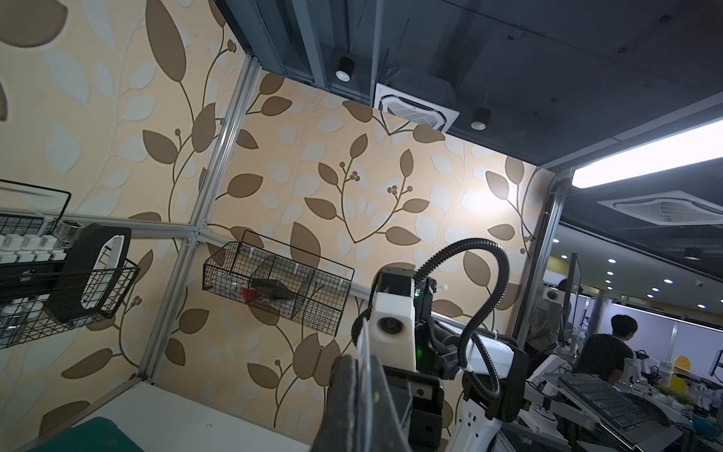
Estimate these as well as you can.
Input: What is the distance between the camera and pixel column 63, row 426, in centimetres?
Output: 54.4 cm
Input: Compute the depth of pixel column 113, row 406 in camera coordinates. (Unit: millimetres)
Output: 609 mm
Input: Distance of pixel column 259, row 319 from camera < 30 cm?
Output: No
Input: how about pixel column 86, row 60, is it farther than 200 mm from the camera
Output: Yes
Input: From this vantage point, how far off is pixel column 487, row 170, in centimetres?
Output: 80.4 cm
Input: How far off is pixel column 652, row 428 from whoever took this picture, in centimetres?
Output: 59.7 cm
